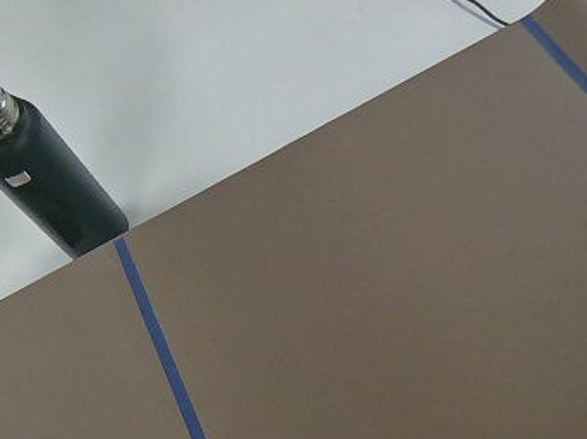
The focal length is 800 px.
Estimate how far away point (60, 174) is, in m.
0.69
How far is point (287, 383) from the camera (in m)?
0.59
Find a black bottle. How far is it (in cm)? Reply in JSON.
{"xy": [9, 139], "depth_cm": 65.0}
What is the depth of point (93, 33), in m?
0.96
